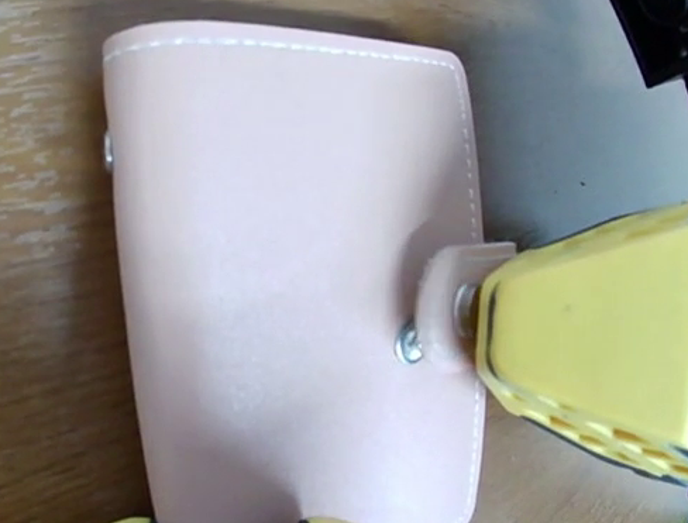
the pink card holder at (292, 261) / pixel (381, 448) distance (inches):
1.5
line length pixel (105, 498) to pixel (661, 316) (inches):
3.5
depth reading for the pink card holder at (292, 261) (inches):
3.5
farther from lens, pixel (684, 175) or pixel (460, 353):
pixel (684, 175)
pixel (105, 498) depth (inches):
3.3
